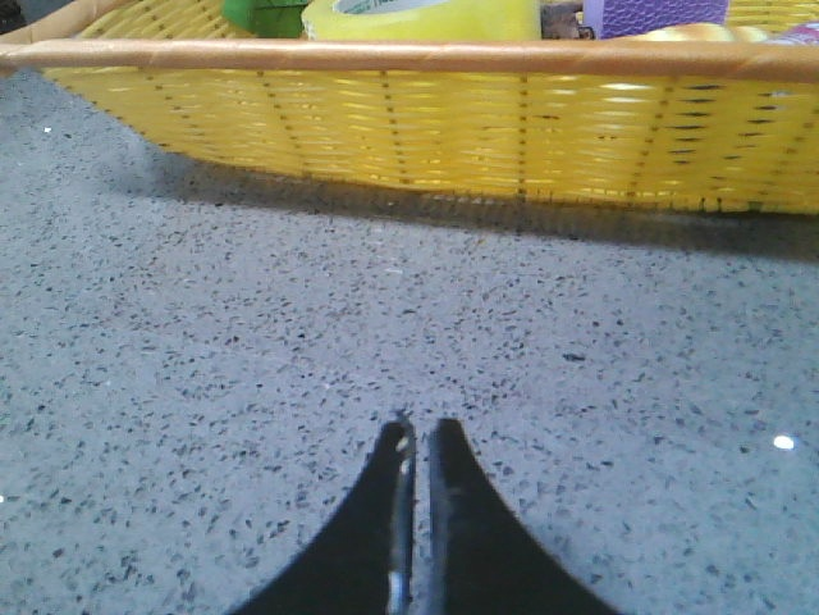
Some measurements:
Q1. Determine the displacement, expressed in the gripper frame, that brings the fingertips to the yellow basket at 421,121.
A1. 0.4 cm right; 5.0 cm up; 13.2 cm forward.

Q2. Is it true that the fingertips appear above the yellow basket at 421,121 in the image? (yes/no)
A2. No.

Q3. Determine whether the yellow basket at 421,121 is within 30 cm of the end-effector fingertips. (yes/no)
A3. Yes.

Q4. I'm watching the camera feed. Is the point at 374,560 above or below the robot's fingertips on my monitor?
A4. Below.

